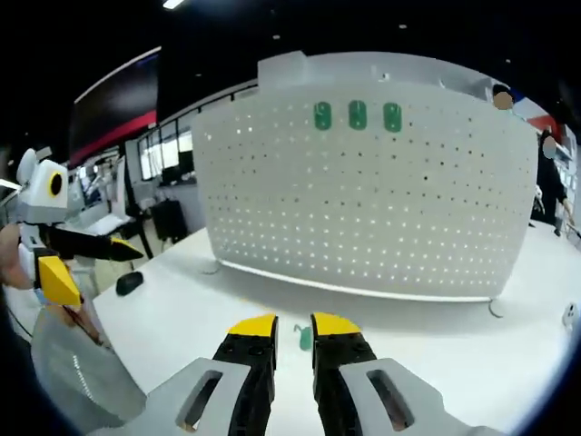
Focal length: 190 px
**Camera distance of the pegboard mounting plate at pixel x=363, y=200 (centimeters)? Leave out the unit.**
27.9

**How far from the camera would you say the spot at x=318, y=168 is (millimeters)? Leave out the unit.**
287

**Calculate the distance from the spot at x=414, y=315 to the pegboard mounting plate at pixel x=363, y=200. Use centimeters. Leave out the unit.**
22.9

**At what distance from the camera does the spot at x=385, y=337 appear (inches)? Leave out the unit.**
9.6

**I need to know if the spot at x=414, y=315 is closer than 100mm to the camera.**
No

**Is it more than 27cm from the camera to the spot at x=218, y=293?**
Yes

